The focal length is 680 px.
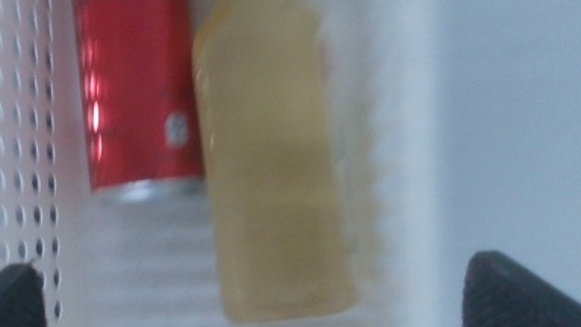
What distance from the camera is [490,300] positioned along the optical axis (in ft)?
0.36

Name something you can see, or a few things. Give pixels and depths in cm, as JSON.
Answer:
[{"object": "red can", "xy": [130, 43], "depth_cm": 28.1}, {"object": "yellow-liquid bottle", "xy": [273, 165], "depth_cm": 27.3}]

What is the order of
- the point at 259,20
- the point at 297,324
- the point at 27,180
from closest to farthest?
the point at 259,20 < the point at 27,180 < the point at 297,324

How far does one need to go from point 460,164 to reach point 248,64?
0.448 feet

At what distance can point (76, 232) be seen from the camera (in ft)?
1.09

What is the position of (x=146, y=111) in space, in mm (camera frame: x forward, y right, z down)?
(279, -60, -22)

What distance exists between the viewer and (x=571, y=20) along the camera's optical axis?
353 millimetres

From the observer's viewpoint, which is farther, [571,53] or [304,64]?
[571,53]

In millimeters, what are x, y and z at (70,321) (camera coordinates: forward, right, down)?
(322, -105, 75)

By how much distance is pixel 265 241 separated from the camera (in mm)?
274

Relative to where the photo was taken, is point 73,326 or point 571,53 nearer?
point 73,326

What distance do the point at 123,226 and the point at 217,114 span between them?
0.320ft

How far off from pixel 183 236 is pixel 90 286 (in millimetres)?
52

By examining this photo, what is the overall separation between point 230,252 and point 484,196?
14.5cm

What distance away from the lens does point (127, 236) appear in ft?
1.11

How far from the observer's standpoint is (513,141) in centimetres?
35.3

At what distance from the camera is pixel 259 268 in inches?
10.79

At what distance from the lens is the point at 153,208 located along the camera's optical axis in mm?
336
